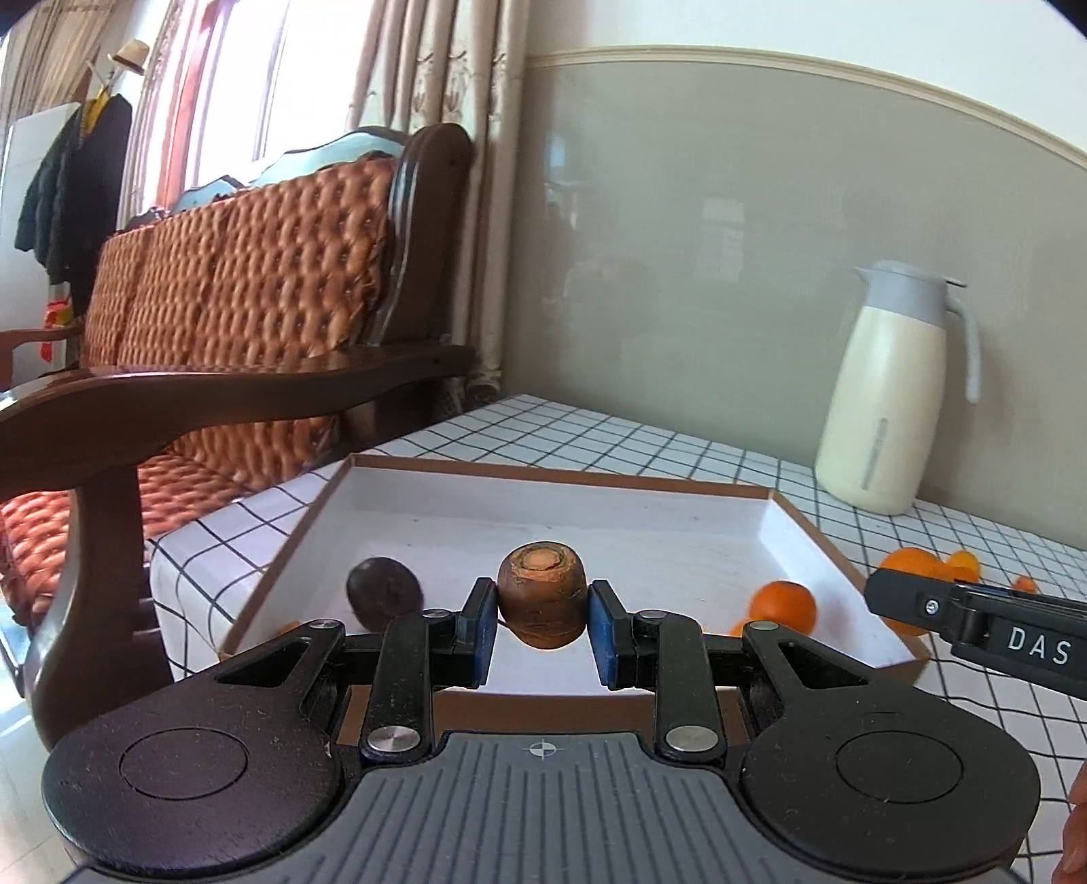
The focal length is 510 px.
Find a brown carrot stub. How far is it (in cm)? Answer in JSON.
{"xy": [542, 592], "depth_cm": 13.4}
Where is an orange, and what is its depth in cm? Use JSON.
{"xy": [783, 606], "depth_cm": 25.8}
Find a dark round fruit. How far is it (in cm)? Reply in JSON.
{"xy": [384, 590], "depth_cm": 24.0}
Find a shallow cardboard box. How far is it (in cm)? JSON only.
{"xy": [564, 477], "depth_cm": 36.8}
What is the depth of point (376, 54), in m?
0.63
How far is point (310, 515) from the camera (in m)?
0.27
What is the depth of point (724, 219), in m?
0.59
